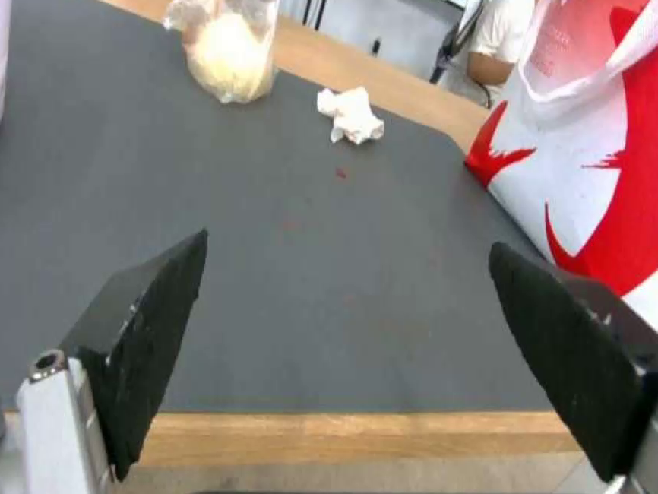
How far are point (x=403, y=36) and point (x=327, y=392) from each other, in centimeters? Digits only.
346.0
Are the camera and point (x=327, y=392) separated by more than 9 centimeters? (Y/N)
Y.
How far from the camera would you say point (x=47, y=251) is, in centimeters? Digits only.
18.2
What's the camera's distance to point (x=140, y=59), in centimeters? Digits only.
35.3
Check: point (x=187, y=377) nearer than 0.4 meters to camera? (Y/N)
Y.
